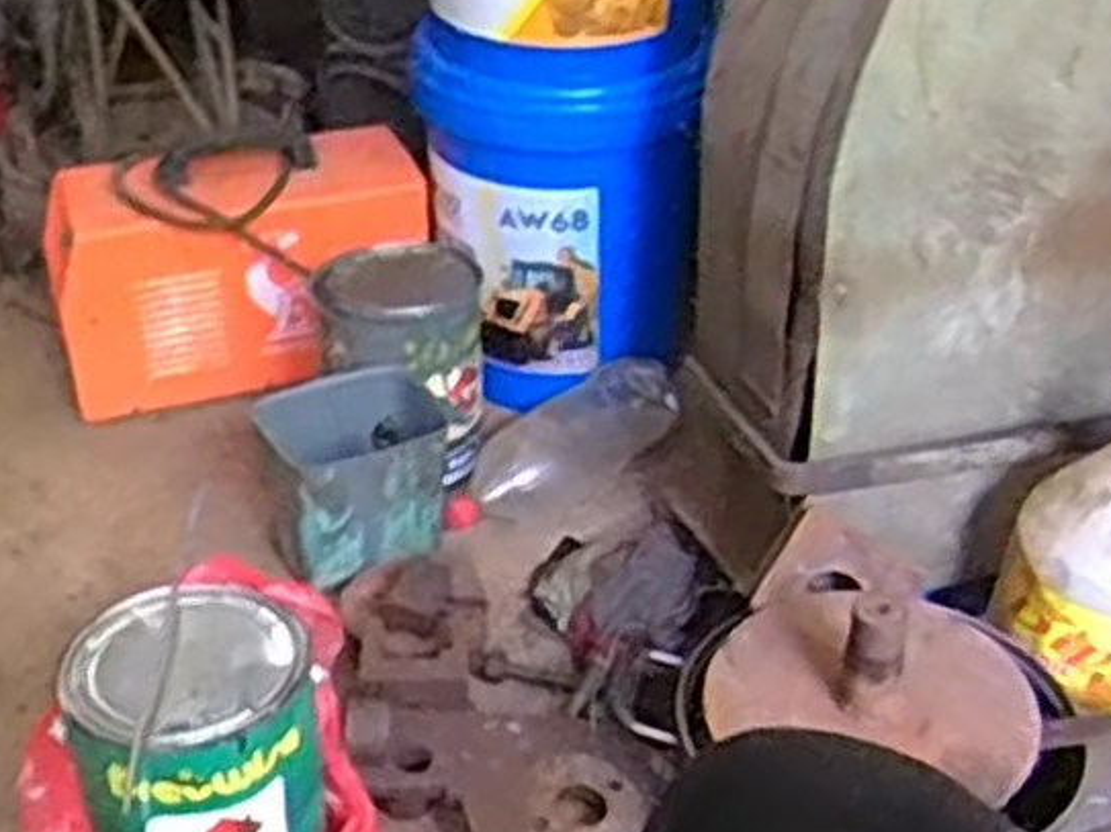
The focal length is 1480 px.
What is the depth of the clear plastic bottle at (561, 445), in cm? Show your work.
Edge pixels: (445, 520), (675, 386)
True span ≈ 26.6 cm
Apparent span = sqrt((675 - 445)^2 + (520 - 386)^2) = 266 px
Distance = focal length * true span / apparent span = 1480 * 26.6 / 266 = 148.0 cm
